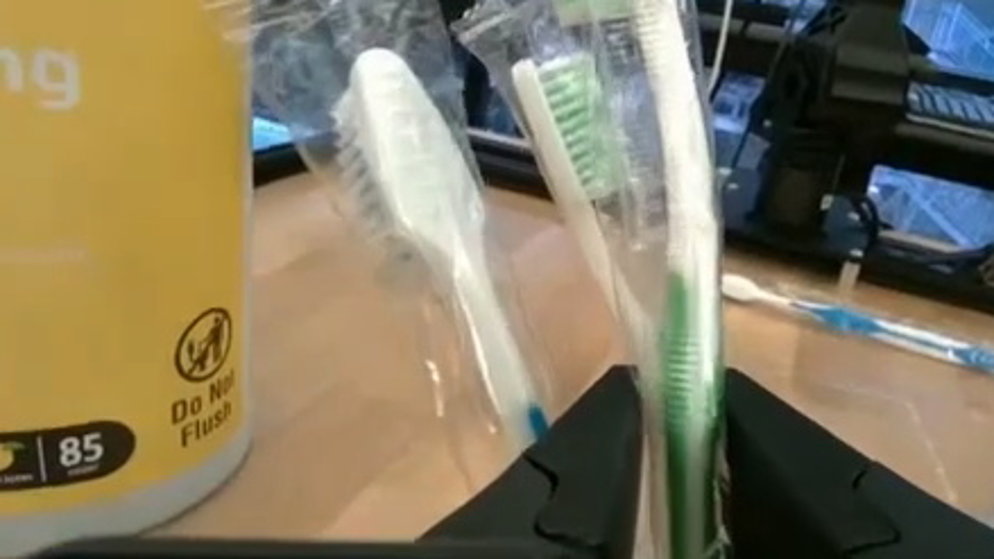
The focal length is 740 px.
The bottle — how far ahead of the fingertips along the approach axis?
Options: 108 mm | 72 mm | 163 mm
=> 72 mm
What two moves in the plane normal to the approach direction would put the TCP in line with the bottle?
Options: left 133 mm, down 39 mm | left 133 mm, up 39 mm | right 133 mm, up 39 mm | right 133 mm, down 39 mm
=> left 133 mm, up 39 mm
